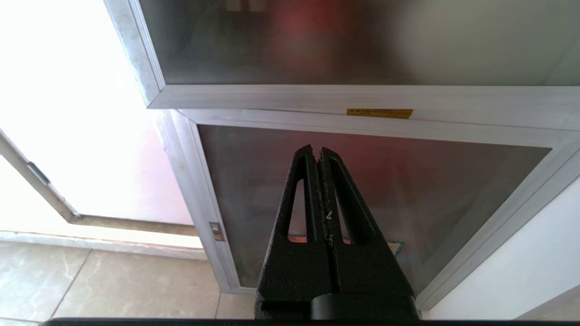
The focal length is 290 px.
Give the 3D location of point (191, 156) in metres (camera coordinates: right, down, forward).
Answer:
(-0.175, -0.008, 0.512)

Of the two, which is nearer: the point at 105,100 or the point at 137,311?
the point at 105,100

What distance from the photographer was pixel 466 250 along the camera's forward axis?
63.7 cm

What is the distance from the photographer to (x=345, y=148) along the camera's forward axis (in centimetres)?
45.7

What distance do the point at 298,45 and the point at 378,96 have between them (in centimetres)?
12.2

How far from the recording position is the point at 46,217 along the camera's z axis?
110.8cm

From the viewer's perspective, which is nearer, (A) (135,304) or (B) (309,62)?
(B) (309,62)

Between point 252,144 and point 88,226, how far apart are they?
1.019 m

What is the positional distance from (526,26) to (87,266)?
1.509 m

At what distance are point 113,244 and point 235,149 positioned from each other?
1.036 meters

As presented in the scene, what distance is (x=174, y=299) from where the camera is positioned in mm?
1113

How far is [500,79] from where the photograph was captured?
0.353m

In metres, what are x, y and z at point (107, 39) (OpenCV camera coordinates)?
(-0.385, -0.255, 0.607)

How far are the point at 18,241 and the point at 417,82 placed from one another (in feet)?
5.408

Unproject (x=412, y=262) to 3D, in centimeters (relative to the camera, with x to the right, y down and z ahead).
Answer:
(29.4, 24.7, 70.7)

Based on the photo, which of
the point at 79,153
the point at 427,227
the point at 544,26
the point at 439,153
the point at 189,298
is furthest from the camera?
the point at 189,298

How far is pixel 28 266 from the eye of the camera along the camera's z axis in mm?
1175

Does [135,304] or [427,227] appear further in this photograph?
[135,304]

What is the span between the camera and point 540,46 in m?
0.324

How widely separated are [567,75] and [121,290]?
1.401 meters

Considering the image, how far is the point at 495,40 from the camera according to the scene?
324mm

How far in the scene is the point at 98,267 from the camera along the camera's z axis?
118.2 centimetres

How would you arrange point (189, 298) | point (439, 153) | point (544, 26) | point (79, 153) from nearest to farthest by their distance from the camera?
point (544, 26) < point (439, 153) < point (79, 153) < point (189, 298)
